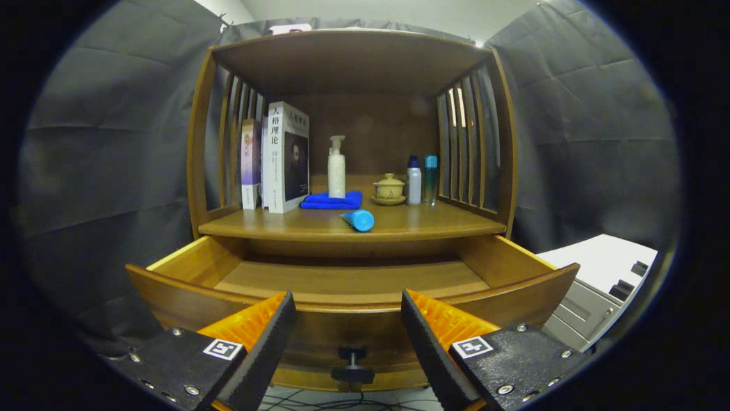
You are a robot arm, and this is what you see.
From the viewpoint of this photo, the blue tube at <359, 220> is 33.5 centimetres away.
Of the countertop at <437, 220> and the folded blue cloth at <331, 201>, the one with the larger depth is the folded blue cloth.
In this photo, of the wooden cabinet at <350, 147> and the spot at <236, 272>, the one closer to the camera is the spot at <236, 272>.
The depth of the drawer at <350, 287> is 36.9 centimetres.
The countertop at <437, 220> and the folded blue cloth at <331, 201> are 24.3 centimetres apart.
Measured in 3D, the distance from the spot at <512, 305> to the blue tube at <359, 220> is 24.7 centimetres.
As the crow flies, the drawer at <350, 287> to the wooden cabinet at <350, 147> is 45.8 centimetres.
